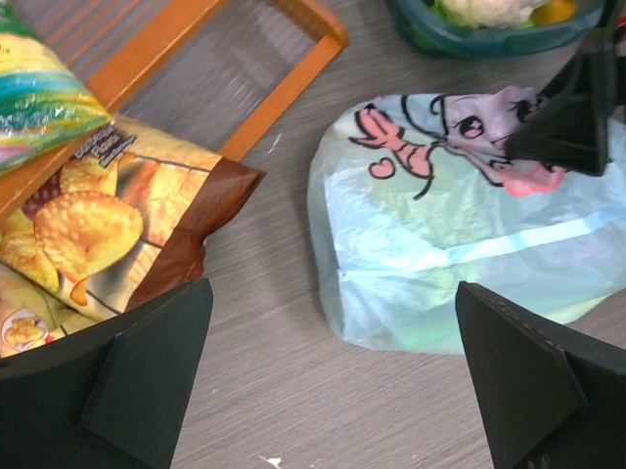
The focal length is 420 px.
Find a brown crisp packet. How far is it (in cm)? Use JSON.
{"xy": [103, 238], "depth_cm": 29.2}
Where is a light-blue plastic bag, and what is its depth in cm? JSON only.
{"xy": [436, 214], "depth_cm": 31.0}
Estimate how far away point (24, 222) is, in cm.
28.0
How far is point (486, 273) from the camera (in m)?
0.321
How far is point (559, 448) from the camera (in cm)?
8.0
